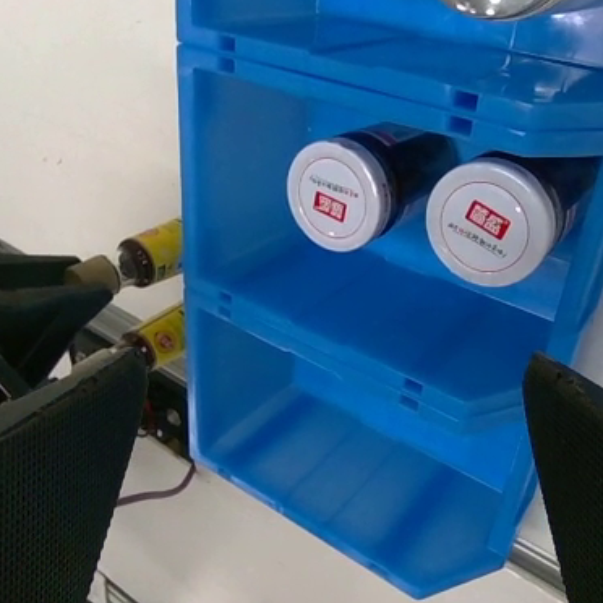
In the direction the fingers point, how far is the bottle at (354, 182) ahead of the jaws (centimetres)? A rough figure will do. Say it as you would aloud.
seventeen centimetres
